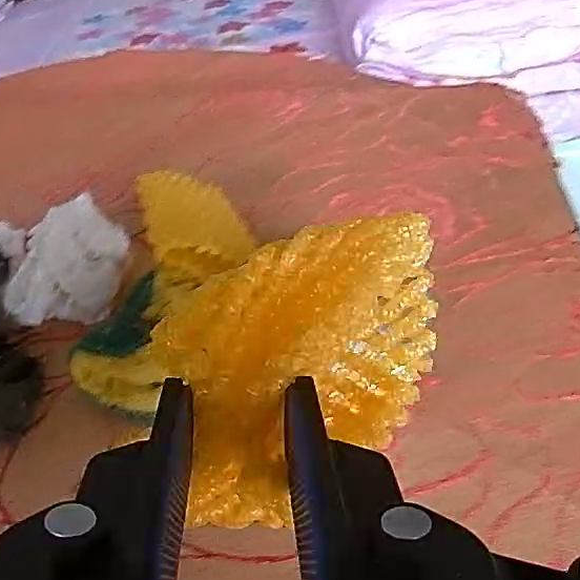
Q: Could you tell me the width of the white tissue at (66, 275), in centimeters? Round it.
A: About 4 centimeters
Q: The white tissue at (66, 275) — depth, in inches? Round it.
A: About 10 inches
